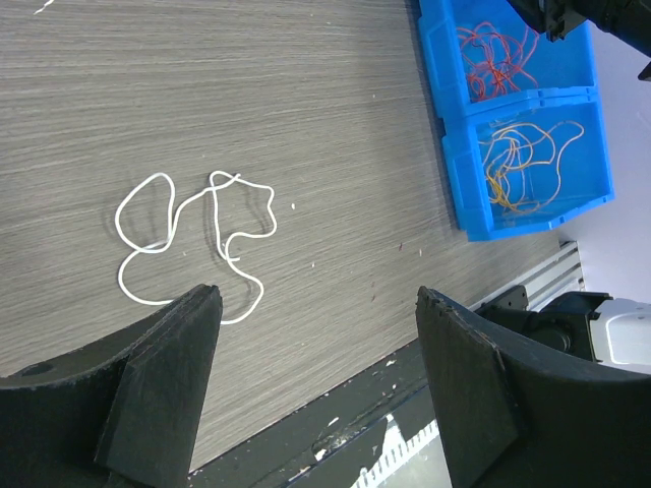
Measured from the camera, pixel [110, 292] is 29.6 centimeters away.
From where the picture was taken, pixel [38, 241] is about 27.2 centimeters away.
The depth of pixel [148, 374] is 8.7 centimeters.
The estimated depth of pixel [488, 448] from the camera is 8.6 centimeters.
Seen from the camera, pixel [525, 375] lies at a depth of 7.1 centimeters.
